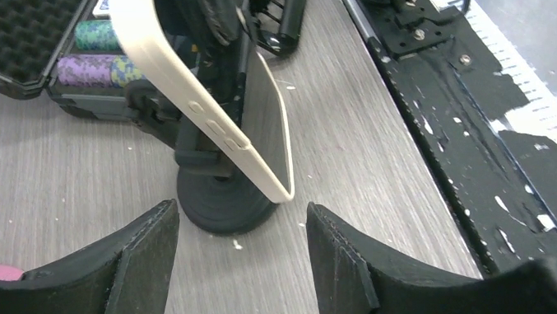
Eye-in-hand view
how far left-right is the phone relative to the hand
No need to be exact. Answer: left 1 inch
